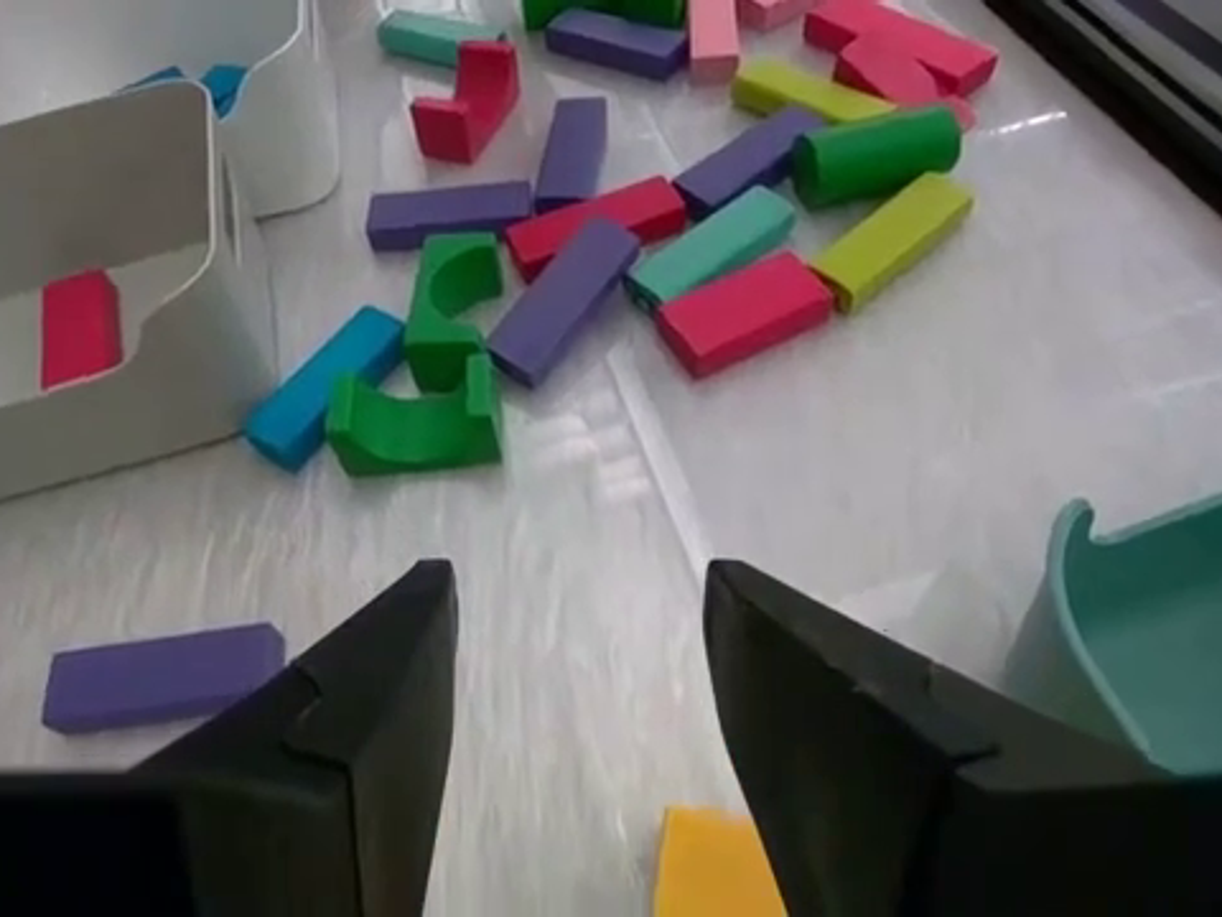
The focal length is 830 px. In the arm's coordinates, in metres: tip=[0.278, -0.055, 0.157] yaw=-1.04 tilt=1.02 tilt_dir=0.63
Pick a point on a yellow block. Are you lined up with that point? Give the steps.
Yellow block: pixel (719, 862)
Where the gripper would land if lowered straight down: (610, 862)
Error right in the image ≈ 0.028 m
Error up in the image ≈ -0.004 m
Image right, in the arm's axes = (cos(yaw), sin(yaw)) = (cos(-1.04), sin(-1.04)) = (0.506, -0.862)
Image up, in the arm's axes = (-sin(yaw), cos(yaw)) = (0.862, 0.506)
Move = error right · image right + error up · image up = 0.028 · (0.506, -0.862) + (-0.004) · (0.862, 0.506) = (0.011, -0.026) m
Target = tip + move = (0.278, -0.055) + (0.011, -0.026) = (0.289, -0.081) m
Distance to move = √(0.011² + (-0.026)²) = 0.028 m
Lined up (within 0.02 m)? 0.028 ≥ 0.02, so no
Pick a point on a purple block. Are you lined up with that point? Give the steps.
Purple block: pixel (161, 681)
Where the gripper would land if lowered straight down: (610, 862)
Error right in the image ≈ -0.139 m
Error up in the image ≈ 0.053 m
Image right, in the arm's axes = (cos(yaw), sin(yaw)) = (cos(-1.04), sin(-1.04)) = (0.506, -0.862)
Image up, in the arm's axes = (-sin(yaw), cos(yaw)) = (0.862, 0.506)
Move = error right · image right + error up · image up = -0.139 · (0.506, -0.862) + 0.053 · (0.862, 0.506) = (-0.025, 0.147) m
Target = tip + move = (0.278, -0.055) + (-0.025, 0.147) = (0.253, 0.092) m
Distance to move = √((-0.025)² + 0.147²) = 0.149 m
Lined up (within 0.02 m)? 0.149 ≥ 0.02, so no
